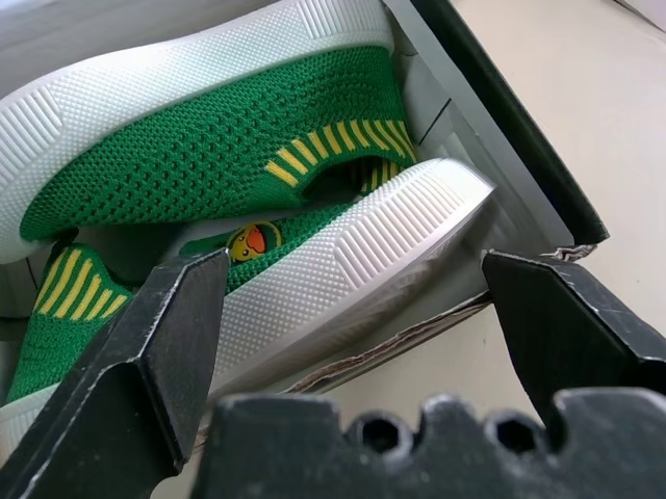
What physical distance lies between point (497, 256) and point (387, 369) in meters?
0.061

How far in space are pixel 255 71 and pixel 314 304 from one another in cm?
7.0

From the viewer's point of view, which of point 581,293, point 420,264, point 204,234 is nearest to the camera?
point 581,293

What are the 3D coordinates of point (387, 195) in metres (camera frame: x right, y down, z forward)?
(0.015, -0.014, 0.106)

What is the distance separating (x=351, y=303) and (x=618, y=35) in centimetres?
19.7

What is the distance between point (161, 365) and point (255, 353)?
0.136ft

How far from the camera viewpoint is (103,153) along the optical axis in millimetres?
110

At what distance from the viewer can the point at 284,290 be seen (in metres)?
0.102

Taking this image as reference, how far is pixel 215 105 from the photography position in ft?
0.379

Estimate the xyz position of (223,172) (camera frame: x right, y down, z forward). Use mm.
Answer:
(-30, -22, 117)

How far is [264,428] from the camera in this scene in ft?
0.159

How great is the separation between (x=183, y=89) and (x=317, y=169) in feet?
0.144

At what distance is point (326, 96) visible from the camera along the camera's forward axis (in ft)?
0.413

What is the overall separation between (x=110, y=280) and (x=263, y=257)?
47 millimetres

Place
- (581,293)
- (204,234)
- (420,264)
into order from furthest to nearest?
(204,234) > (420,264) > (581,293)

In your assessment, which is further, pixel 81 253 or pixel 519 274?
pixel 81 253

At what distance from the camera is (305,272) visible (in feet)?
0.334

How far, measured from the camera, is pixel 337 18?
12.4 centimetres

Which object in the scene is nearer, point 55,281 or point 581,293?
point 581,293

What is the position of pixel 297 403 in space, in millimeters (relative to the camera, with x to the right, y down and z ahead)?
(-4, 20, 52)

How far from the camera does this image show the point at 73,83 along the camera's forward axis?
0.105 metres

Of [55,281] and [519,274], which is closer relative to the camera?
[519,274]

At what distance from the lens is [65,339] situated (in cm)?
10.8
